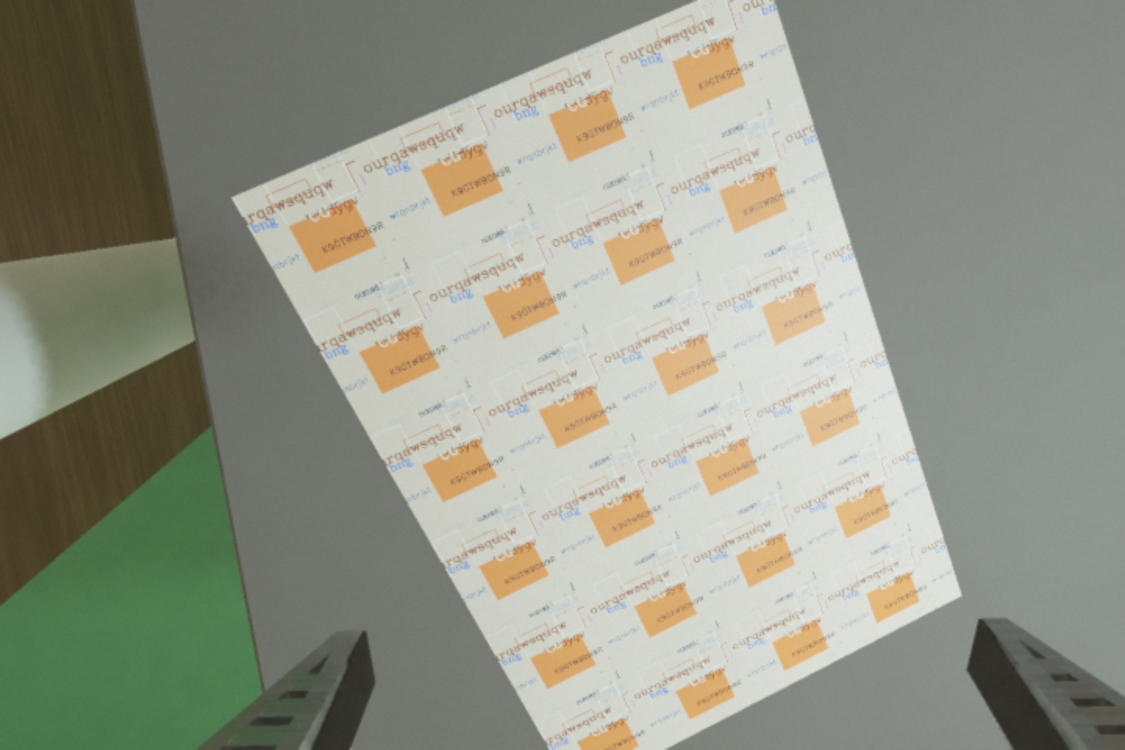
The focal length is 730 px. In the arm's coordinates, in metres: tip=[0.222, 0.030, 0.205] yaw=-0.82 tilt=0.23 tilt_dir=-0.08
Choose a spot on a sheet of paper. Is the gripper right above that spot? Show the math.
Sheet of paper: at (624, 374)
Going straight down, the gripper lands at: (563, 386)
Gap right in the picture ≈ 0.025 m
Gap up in the picture ≈ 0.004 m
Picture right, in the arm's axes = (cos(yaw), sin(yaw)) = (cos(-0.82), sin(-0.82)) = (0.682, -0.731)
Picture up, in the arm's axes = (-sin(yaw), cos(yaw)) = (0.731, 0.682)
Move = gap right × picture right + gap up × picture up = 0.025 × (0.682, -0.731) + 0.004 × (0.731, 0.682) = (0.020, -0.016) m
New position = tip + move = (0.222, 0.030) + (0.020, -0.016) = (0.242, 0.014) m
Distance to move = √(0.020² + (-0.016)²) = 0.026 m
Lined up (within 0.02 m)? 0.026 ≥ 0.02, so no
